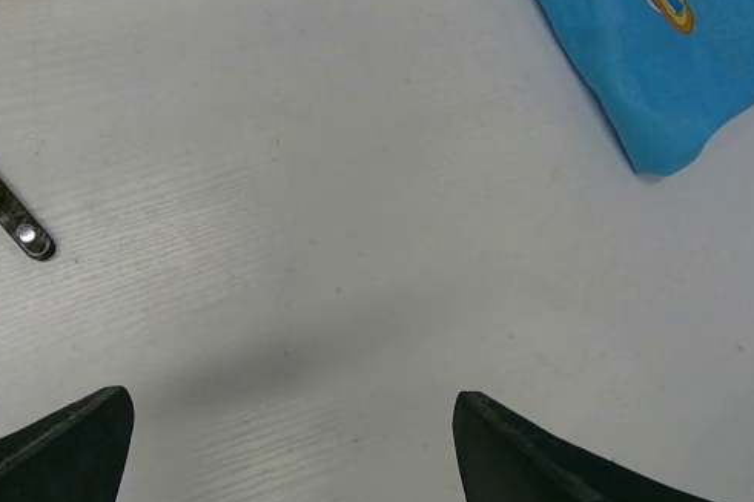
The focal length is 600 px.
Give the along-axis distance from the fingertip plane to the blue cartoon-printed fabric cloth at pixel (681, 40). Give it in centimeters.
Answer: 22.1 centimeters.
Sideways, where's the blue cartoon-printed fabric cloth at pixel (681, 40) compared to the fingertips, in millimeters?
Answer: 188 millimeters right.
